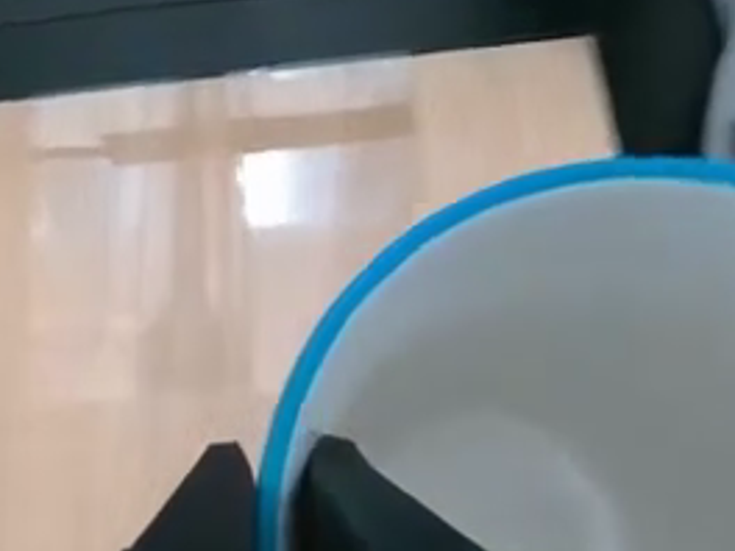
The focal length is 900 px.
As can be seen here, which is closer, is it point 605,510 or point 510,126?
point 605,510

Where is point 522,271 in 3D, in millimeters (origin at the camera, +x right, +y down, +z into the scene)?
(18, 0, 116)

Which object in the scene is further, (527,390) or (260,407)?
(260,407)

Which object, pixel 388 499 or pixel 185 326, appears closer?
pixel 388 499

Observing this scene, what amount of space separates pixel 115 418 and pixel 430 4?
5.19 inches

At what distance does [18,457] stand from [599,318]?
0.133m

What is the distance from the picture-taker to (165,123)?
22.3 cm

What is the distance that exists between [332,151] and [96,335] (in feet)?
0.235

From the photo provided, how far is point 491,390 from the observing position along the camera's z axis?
0.425ft

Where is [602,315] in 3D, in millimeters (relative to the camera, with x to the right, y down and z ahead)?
(30, 5, 124)

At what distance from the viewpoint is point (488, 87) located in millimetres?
228

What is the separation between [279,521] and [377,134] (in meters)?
0.145

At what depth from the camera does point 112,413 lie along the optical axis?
197mm

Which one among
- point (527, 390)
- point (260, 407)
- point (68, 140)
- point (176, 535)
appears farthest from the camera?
point (68, 140)

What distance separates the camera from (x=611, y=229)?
0.115 metres

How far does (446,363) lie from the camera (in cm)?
12.3

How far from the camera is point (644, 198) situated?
0.113m

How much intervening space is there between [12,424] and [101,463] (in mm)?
24

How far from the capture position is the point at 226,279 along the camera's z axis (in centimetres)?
20.9

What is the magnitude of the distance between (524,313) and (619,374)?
0.060 ft

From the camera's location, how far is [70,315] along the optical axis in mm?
205

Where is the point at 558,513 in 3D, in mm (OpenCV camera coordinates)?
(27, 35, 136)

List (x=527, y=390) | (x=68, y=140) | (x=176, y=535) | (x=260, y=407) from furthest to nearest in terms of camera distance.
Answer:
(x=68, y=140), (x=260, y=407), (x=527, y=390), (x=176, y=535)
